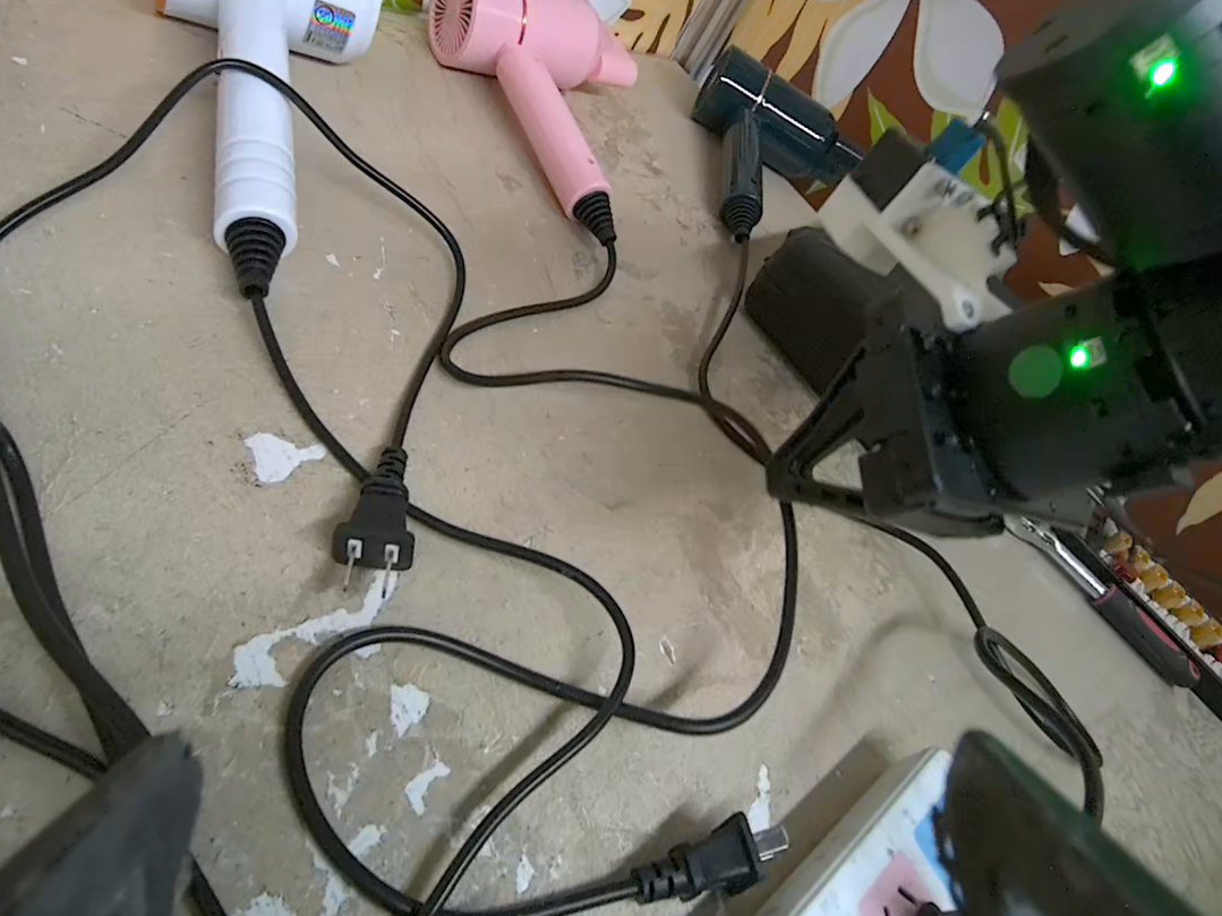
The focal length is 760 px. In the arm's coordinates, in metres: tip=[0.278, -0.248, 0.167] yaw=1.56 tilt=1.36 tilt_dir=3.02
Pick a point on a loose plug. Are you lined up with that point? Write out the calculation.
Loose plug: pixel (714, 865)
Spot straight below the gripper: below the image
Offset right in the image ~ 0.120 m
Offset up in the image ~ 0.048 m
Image right, in the arm's axes = (cos(yaw), sin(yaw)) = (cos(1.56), sin(1.56)) = (0.011, 1.000)
Image up, in the arm's axes = (-sin(yaw), cos(yaw)) = (-1.000, 0.011)
Move = offset right * image right + offset up * image up = 0.120 * (0.011, 1.000) + 0.048 * (-1.000, 0.011) = (-0.047, 0.121) m
Goal = tip + move = (0.278, -0.248) + (-0.047, 0.121) = (0.231, -0.127) m
Distance to move = sqrt((-0.047)**2 + 0.121**2) = 0.130 m
Lined up (within 0.02 m)? 0.130 >= 0.02, so no
